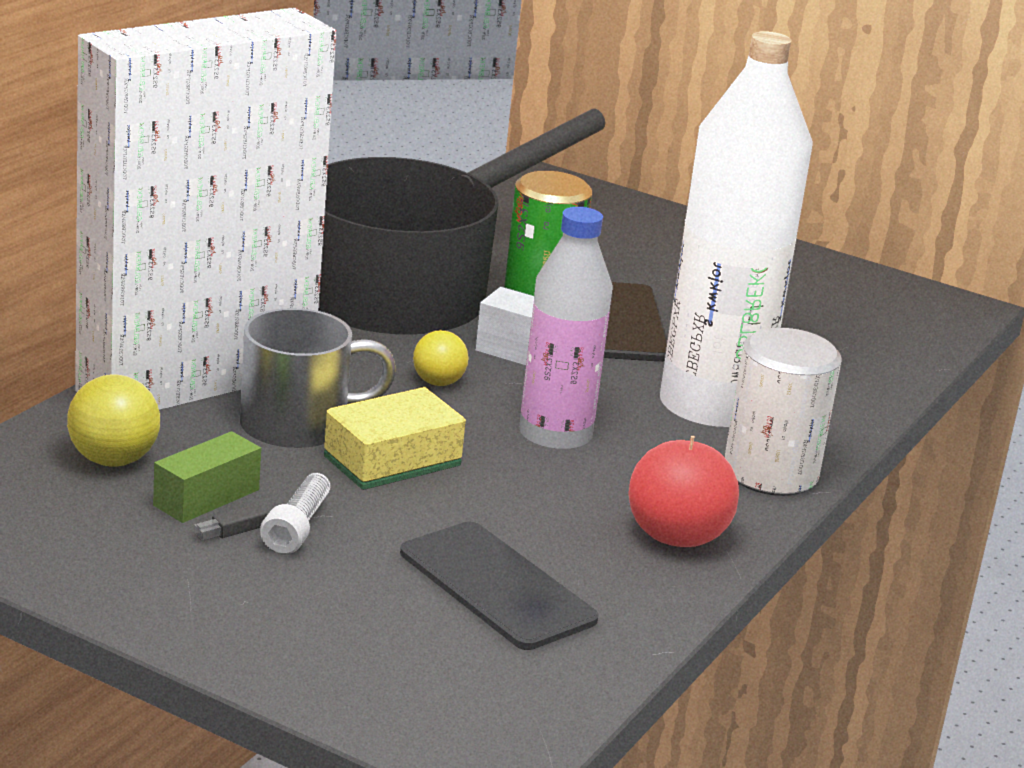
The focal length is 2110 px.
Q1. how far apart the plug at (x=231, y=522) and the bottle at (x=567, y=337)
1: 0.08 metres 2: 0.15 metres 3: 0.30 metres
A1. 3

Q2. What distance separates the block at (x=206, y=476) from the camera?
1: 0.82 metres 2: 2.71 metres 3: 0.45 metres 4: 1.49 metres
A2. 4

Q3. Find the depth of the plug at (x=231, y=522).
1: 2.86 metres 2: 1.47 metres
A3. 2

Q4. I need to know: is the bottle at (x=567, y=337) over 0.94 metres from the camera?
1: Yes 2: No
A4. 1

Q5. How far does the ball at (x=440, y=358) lie from the point of view of this shot?
1: 1.68 metres 2: 1.16 metres
A5. 1

Q6. need distance point (x=226, y=289) to point (x=282, y=395)
1: 0.05 metres 2: 0.02 metres 3: 0.01 metres 4: 0.10 metres
A6. 4

Q7. distance camera point (x=779, y=323)
1: 0.89 metres 2: 1.68 metres
A7. 2

Q8. how far is the block at (x=206, y=476) from the ball at (x=440, y=358) in real life
1: 0.42 metres 2: 0.27 metres
A8. 2

